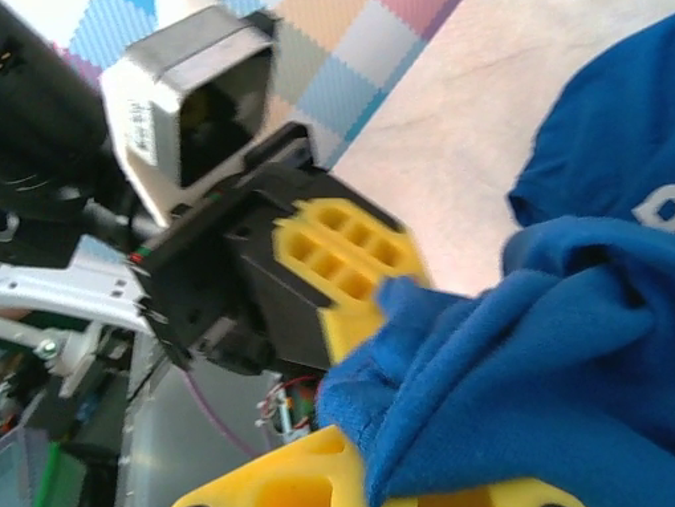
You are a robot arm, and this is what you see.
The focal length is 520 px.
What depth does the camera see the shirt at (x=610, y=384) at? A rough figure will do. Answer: 4 in
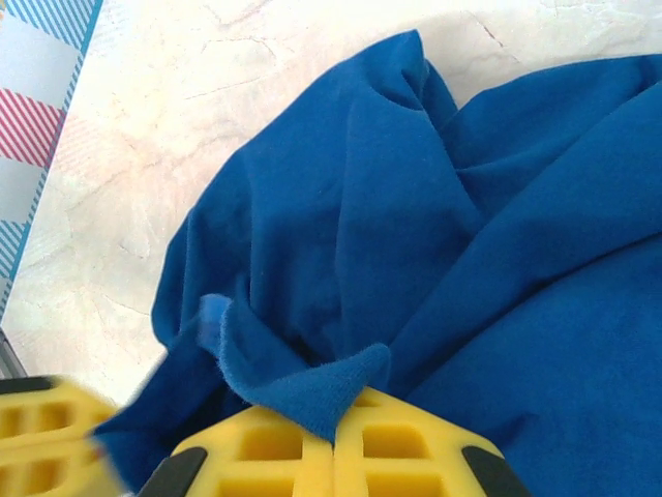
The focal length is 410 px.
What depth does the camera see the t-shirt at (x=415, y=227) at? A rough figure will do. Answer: 7 in
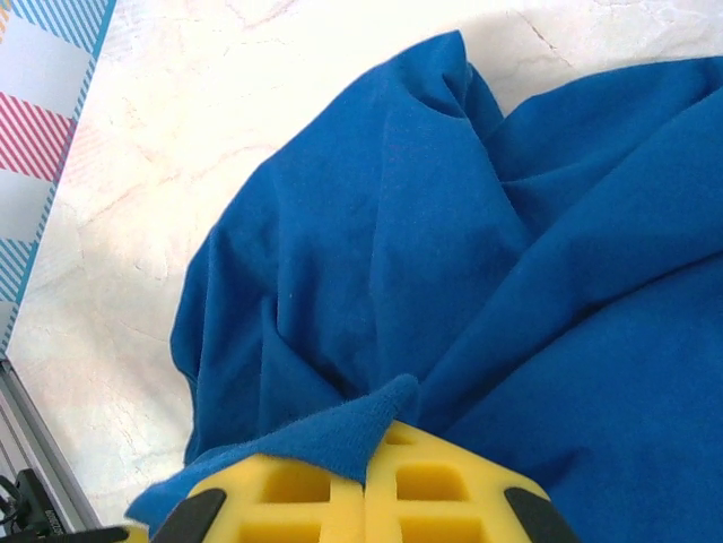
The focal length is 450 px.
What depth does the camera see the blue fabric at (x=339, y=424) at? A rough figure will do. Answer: 3 in
